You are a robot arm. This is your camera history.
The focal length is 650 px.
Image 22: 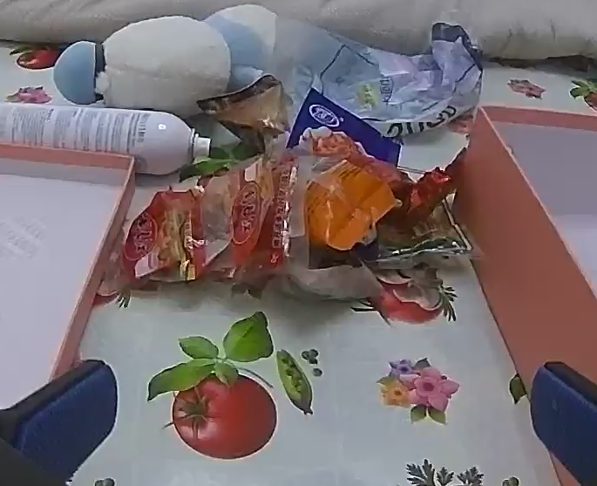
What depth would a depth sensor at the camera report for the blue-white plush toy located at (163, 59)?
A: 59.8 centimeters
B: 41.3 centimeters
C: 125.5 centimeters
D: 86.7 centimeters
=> A
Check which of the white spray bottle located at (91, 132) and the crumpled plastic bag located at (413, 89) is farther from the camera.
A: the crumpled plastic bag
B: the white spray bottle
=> A
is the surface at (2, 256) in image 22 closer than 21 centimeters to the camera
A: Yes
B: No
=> B
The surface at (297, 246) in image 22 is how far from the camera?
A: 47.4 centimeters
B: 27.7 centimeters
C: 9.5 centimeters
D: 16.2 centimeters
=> A
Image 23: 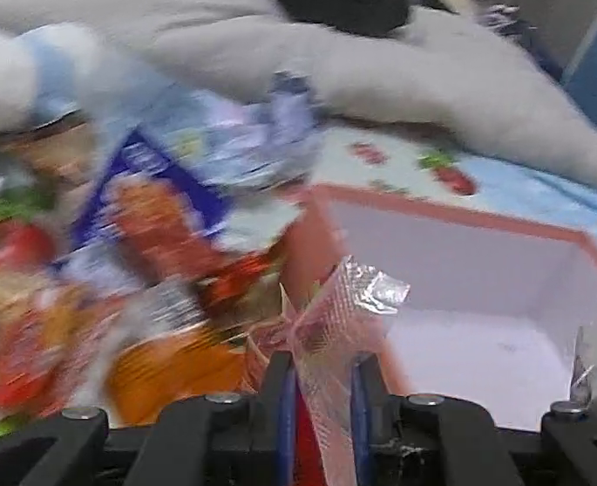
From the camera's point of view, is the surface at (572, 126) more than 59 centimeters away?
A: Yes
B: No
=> A
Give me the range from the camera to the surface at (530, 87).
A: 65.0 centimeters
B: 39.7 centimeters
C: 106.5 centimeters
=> C
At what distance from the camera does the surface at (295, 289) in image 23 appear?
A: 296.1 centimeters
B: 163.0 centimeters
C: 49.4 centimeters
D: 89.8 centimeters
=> C
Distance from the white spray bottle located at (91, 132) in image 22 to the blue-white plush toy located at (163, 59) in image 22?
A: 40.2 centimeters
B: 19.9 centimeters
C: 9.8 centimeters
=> C
